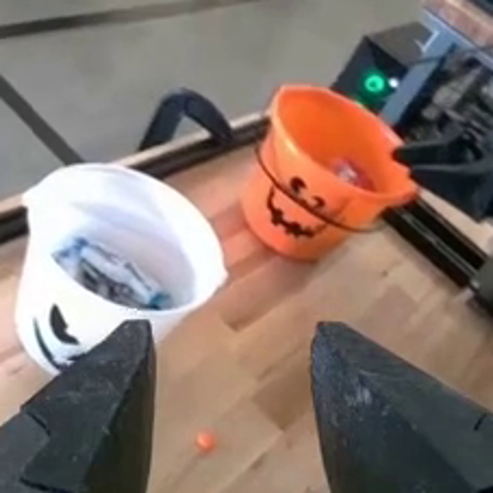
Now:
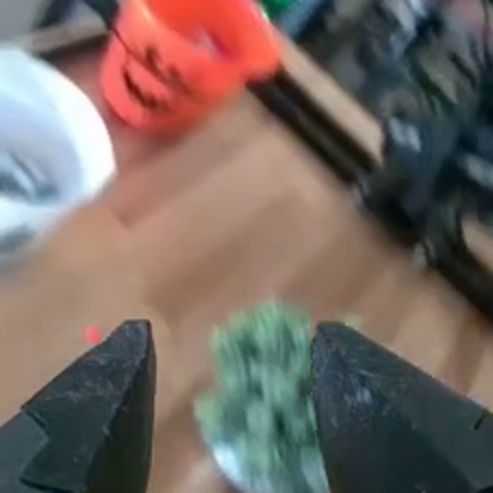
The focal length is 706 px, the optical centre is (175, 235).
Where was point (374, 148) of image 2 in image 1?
[484, 244]
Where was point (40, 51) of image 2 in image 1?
[150, 163]
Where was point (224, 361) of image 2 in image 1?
hidden
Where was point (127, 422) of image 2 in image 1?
on the gripper
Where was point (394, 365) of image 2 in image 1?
on the gripper
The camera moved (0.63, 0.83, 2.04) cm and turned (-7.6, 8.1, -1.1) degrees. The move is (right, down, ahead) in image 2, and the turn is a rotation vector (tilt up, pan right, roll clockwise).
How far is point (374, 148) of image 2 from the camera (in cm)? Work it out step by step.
Same point in image 1: (484, 244)
Lens distortion: small
Corrected for the turn = (484, 244) rotated by (7.6, -8.1, 1.1) degrees = (373, 156)
Disparity in y = 156 - 148 = 8 px, too small to triangulate
Estimated depth ~ 94.8 cm
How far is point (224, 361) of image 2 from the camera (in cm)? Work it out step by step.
Same point in image 1: hidden, so can't triangulate
Estimated depth ~ 48.2 cm
